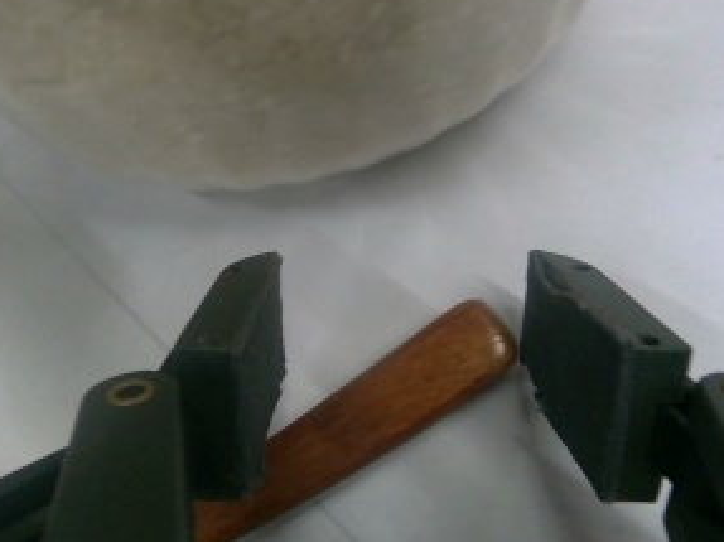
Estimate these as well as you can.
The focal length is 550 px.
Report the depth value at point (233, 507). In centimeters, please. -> 8.7 cm
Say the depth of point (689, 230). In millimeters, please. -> 117 mm
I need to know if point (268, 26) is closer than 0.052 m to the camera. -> No
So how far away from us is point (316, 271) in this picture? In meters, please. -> 0.126 m
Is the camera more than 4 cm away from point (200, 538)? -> Yes
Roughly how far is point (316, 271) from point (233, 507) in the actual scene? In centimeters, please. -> 5.5 cm
